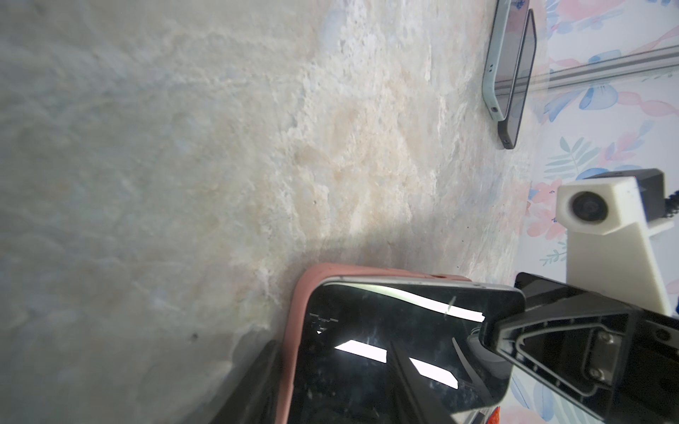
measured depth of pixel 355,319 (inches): 4
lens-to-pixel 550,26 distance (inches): 20
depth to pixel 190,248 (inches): 3
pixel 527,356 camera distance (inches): 6
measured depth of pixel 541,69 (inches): 19
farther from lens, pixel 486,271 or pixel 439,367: pixel 486,271
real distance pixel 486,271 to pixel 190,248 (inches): 16
